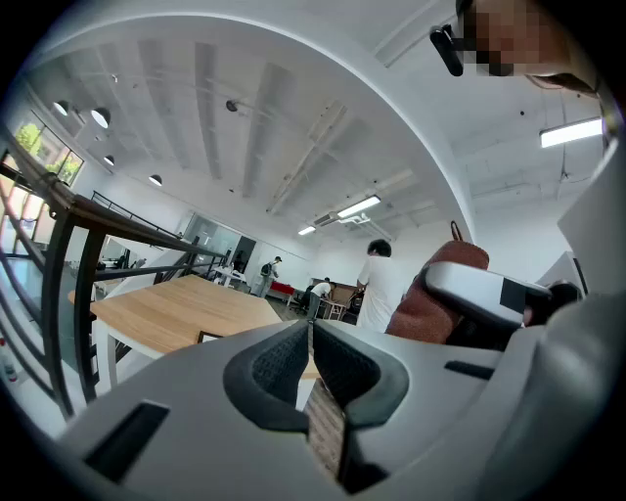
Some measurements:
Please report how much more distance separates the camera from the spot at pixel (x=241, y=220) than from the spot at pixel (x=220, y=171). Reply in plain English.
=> From the viewpoint, the spot at pixel (x=241, y=220) is farther than the spot at pixel (x=220, y=171) by approximately 1.63 m.
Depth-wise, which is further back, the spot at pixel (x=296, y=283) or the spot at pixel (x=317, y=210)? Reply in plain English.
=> Of the pair the spot at pixel (x=296, y=283) and the spot at pixel (x=317, y=210), the one farther out is the spot at pixel (x=296, y=283).
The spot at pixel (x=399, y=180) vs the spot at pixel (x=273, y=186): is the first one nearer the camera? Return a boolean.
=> True
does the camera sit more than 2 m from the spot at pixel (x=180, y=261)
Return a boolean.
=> True
